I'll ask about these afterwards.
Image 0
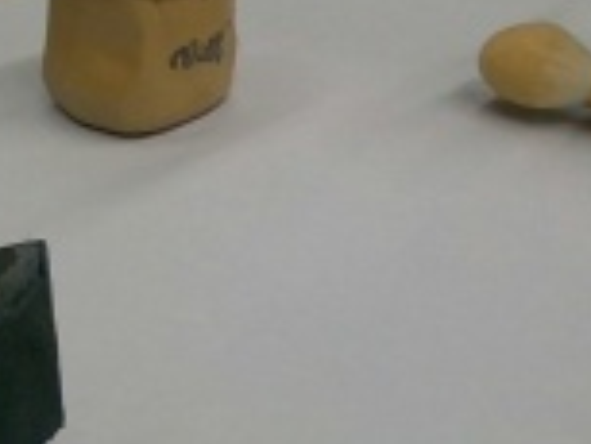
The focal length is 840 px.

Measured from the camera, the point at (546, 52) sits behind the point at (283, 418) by 15 centimetres.
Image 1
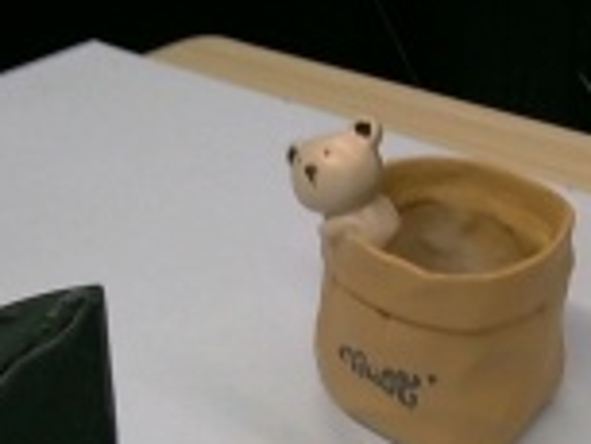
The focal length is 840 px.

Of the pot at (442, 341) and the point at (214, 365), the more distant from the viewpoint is the point at (214, 365).
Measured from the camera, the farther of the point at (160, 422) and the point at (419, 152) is the point at (419, 152).
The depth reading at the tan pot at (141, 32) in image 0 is 33 centimetres.
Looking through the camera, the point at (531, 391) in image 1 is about 26 centimetres away.
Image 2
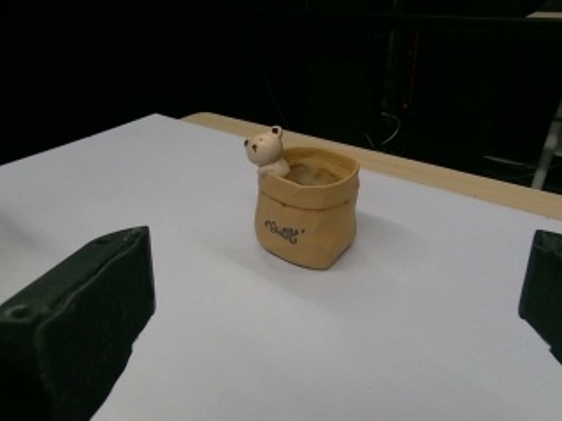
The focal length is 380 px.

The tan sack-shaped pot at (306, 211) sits 28 centimetres from the camera.
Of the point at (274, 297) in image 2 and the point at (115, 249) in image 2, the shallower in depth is the point at (115, 249) in image 2.
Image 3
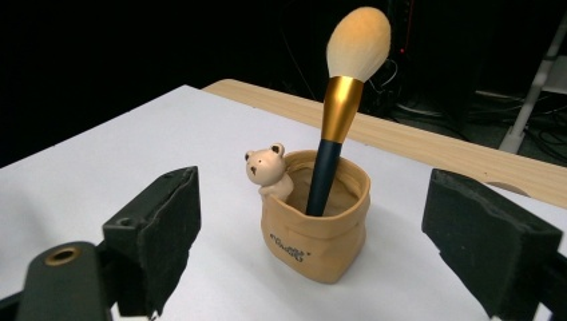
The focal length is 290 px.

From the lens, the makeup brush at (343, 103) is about 19 centimetres away.
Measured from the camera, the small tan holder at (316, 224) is 18 centimetres away.
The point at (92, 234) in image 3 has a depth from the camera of 30 centimetres.
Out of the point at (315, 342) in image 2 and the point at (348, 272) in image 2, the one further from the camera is the point at (348, 272) in image 2.
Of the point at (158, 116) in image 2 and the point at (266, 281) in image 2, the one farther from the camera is the point at (158, 116) in image 2.
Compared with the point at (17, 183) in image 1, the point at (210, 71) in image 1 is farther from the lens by 17 centimetres.
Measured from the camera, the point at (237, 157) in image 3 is 37 centimetres away.
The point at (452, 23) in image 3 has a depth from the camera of 124 centimetres.
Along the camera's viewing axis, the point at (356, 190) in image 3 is 22 centimetres out.
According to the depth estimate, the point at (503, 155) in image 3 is 35 centimetres from the camera.
